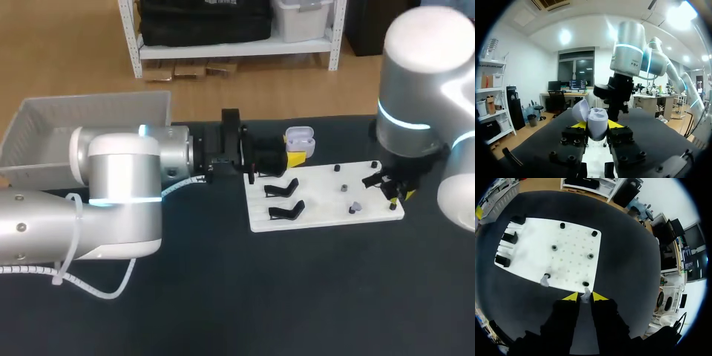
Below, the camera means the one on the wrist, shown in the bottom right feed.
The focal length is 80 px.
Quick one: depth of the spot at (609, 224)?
21.7 centimetres

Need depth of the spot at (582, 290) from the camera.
16.0 centimetres

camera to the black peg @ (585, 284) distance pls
15.4 centimetres

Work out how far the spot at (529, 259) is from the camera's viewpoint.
13.8 centimetres

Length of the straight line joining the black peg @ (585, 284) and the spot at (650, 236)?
40.6 centimetres

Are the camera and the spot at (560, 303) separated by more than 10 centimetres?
no

